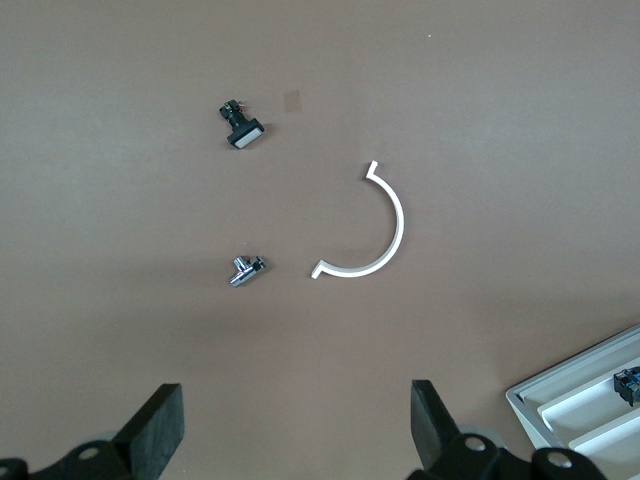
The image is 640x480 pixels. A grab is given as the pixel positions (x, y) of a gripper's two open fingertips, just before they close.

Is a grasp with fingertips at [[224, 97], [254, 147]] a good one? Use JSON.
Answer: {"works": true}

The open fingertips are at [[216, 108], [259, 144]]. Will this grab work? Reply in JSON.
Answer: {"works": true}

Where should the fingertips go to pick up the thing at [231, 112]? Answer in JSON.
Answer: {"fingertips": [[216, 141], [267, 109]]}

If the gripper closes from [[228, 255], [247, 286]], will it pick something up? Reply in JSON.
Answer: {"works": true}

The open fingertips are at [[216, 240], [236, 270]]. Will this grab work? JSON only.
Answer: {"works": false, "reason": "slips"}

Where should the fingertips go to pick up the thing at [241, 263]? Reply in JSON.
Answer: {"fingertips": [[234, 250], [255, 282]]}

